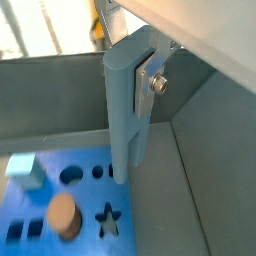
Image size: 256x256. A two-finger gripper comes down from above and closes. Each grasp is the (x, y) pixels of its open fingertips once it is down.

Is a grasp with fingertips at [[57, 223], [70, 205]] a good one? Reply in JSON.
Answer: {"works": false, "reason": "too_narrow"}

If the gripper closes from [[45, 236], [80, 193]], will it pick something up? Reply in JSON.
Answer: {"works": true}

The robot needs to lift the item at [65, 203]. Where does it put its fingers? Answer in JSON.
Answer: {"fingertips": [[50, 240], [81, 197]]}

